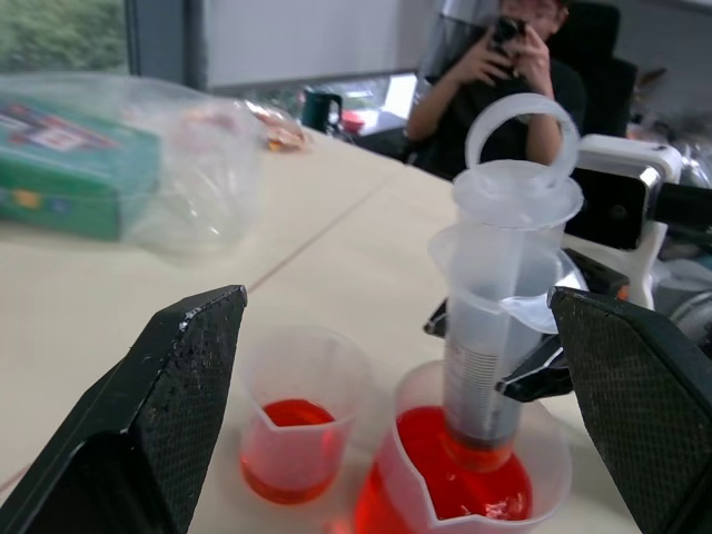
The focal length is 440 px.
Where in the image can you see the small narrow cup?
(296, 427)

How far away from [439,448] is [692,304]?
17.0 centimetres

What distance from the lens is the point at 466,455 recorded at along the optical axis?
20.2 centimetres

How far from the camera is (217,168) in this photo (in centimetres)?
50.0

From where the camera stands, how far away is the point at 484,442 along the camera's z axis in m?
0.19

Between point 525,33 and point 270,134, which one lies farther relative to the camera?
point 525,33

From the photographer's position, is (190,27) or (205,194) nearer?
(205,194)

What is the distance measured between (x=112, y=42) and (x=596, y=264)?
1185mm

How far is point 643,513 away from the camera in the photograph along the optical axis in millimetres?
69

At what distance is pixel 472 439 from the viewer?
194 mm

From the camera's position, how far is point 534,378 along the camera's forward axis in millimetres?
150

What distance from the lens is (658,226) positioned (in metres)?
0.19

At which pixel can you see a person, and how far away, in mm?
(501, 68), 979 mm

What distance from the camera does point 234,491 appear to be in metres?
0.26

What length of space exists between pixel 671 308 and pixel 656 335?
0.742 feet

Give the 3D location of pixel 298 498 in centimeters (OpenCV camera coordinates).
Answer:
(-3.2, 13.8, 26.0)

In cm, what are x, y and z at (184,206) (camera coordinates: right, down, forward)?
(-18.0, -6.5, 47.3)

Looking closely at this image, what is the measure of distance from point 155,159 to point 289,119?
0.31 meters
